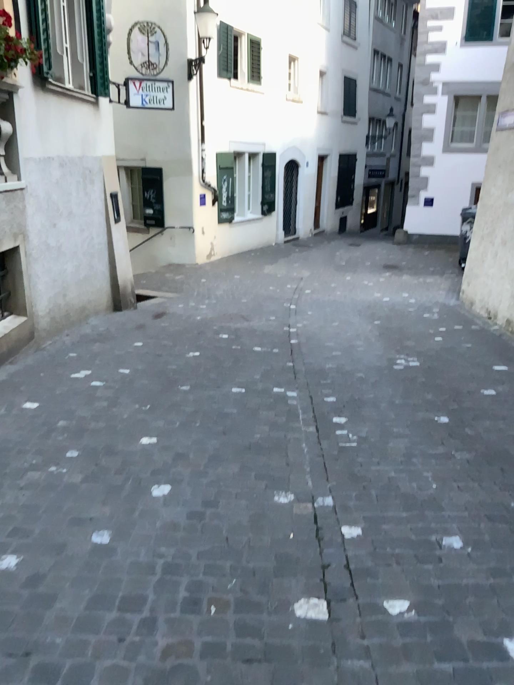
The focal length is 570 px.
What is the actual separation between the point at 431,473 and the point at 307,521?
0.86m

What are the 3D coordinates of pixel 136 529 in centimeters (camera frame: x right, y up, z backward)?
(-51, -83, -243)

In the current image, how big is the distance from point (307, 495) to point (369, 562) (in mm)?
610

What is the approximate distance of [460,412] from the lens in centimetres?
407

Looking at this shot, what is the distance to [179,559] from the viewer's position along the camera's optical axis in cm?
223

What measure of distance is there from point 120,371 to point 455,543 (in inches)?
126

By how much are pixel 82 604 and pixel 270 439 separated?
5.90 feet

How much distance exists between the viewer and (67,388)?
4.34m

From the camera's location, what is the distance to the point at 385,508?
2688 mm

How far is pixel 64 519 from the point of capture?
8.15ft

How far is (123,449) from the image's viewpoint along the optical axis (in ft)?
10.8

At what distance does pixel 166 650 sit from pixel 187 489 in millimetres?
1116

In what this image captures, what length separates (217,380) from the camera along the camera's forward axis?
15.7ft

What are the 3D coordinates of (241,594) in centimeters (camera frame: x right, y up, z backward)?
(-5, -92, -204)

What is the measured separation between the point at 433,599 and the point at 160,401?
8.38ft

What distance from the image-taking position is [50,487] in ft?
9.12

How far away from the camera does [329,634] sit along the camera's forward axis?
186cm

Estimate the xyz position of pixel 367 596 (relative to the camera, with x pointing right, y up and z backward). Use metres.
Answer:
(0.40, -0.94, -2.05)
